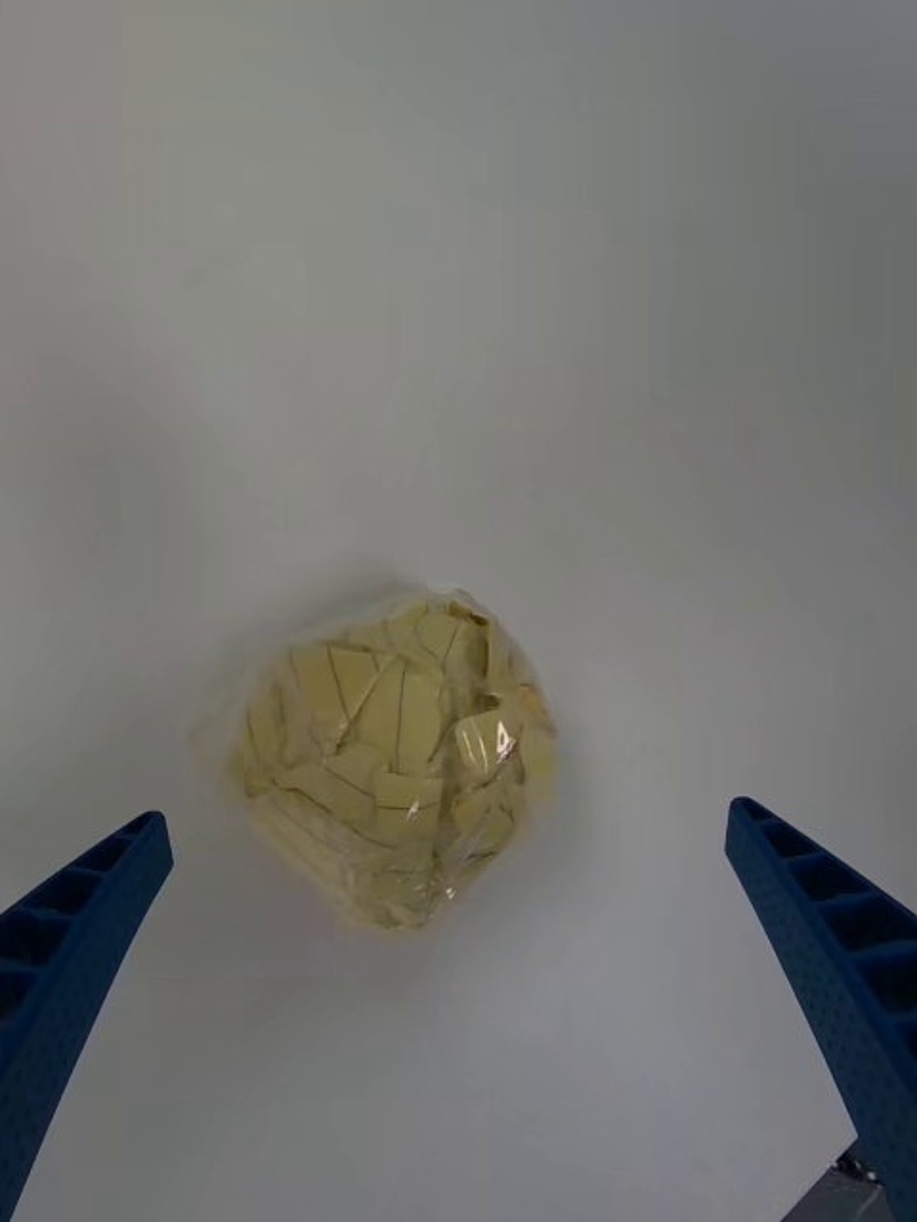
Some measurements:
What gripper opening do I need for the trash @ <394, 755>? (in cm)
roughly 5.8 cm
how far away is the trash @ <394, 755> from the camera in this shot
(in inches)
Roughly 5.1 in.
